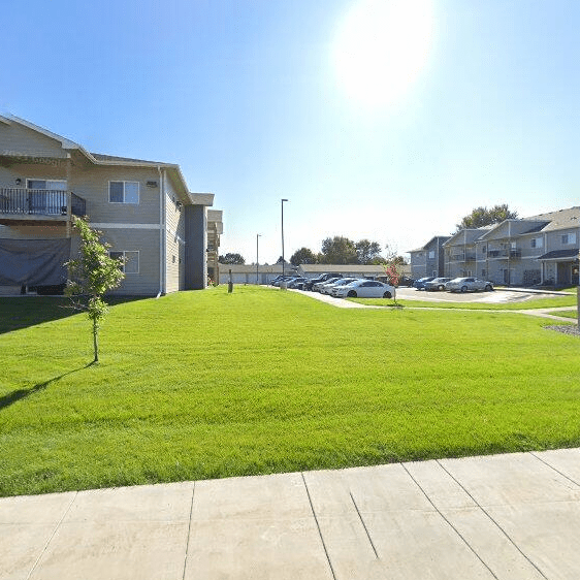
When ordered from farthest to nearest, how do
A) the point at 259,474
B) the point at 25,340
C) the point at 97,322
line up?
the point at 25,340 > the point at 97,322 > the point at 259,474

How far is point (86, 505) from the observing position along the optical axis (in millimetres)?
3320

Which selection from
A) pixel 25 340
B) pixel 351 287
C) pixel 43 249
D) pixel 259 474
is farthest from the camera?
pixel 351 287

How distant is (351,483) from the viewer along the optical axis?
12.3 feet

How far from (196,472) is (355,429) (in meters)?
2.02

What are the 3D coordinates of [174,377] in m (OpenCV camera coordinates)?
(-2.03, 1.53, 6.56)

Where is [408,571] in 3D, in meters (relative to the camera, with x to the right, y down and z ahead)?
(0.82, 1.96, 2.71)

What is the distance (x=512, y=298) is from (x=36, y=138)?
32370mm

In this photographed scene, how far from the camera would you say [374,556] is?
2842 millimetres

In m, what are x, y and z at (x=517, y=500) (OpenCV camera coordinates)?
(2.07, 1.91, 3.57)

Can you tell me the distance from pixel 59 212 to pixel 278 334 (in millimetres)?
13822

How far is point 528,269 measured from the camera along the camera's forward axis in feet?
153

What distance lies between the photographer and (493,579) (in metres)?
2.67

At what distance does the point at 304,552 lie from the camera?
2.85m

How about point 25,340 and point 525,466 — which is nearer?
point 525,466

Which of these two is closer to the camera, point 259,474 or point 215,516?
point 215,516

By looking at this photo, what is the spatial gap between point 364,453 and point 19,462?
12.2 ft

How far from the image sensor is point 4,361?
23.5 ft

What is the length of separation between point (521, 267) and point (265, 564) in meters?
53.5

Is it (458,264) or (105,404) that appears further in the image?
(458,264)

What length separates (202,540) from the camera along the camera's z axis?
2950mm

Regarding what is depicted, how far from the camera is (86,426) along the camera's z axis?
4766 mm

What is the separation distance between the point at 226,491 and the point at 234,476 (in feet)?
0.86
